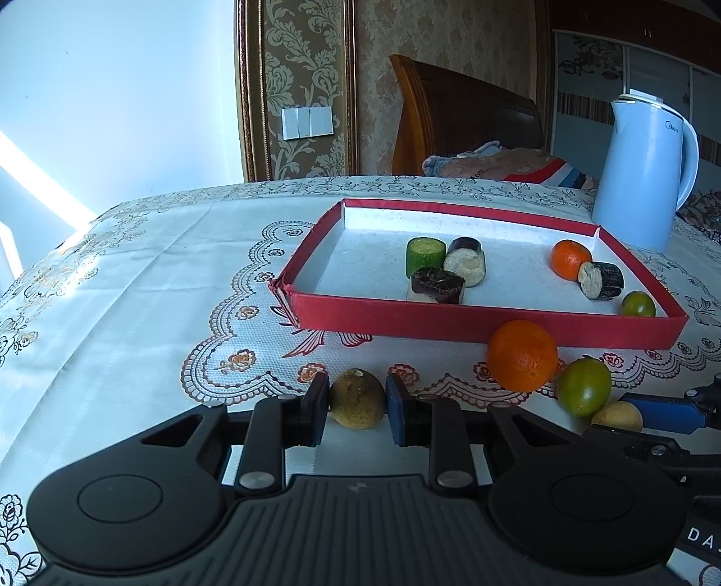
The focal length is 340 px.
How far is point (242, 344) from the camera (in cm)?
21.5
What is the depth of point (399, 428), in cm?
10.1
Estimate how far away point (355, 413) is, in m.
0.140
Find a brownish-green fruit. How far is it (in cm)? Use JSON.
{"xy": [357, 398], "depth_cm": 14.0}
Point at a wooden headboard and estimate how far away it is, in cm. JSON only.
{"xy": [469, 116], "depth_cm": 134.0}
